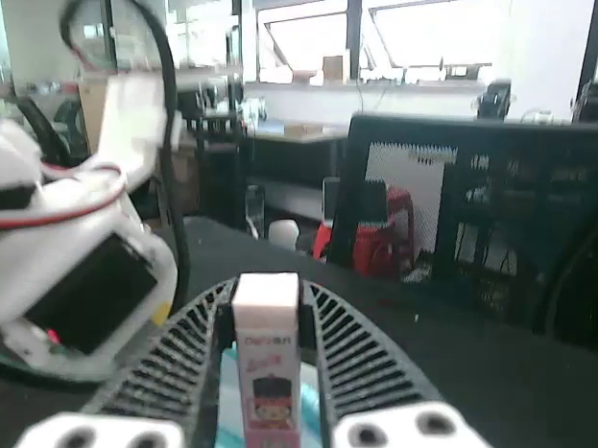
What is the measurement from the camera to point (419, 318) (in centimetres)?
43.7

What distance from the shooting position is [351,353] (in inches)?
3.72

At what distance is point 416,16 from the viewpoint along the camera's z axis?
88.85 inches

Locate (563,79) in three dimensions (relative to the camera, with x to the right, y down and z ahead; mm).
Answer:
(1140, -624, 1877)

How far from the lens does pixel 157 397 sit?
0.269 feet

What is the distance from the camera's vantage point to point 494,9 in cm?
204.6

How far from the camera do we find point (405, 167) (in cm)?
56.4

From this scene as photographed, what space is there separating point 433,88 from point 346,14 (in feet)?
2.13

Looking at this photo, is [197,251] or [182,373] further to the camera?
[197,251]

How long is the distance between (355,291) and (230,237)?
0.718 ft

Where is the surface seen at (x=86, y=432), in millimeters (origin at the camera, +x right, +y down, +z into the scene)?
(-35, 34, 72)

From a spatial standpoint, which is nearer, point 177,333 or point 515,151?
point 177,333

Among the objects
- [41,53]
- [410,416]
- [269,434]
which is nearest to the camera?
[410,416]

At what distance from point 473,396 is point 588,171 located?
0.31 m

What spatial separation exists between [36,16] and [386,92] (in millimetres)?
2040

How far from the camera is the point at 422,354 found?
1.264ft

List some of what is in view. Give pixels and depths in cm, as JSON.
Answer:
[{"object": "small white eraser", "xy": [267, 377], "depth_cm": 12.2}]

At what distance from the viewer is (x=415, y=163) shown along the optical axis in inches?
21.97
